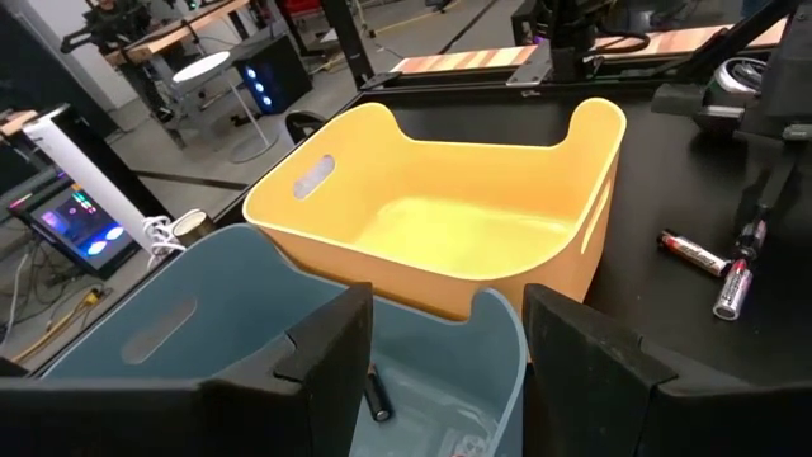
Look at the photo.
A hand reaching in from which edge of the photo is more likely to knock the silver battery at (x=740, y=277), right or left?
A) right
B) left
A
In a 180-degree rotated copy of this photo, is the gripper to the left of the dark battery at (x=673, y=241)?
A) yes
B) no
B
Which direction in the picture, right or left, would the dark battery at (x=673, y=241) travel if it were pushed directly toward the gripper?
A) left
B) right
A
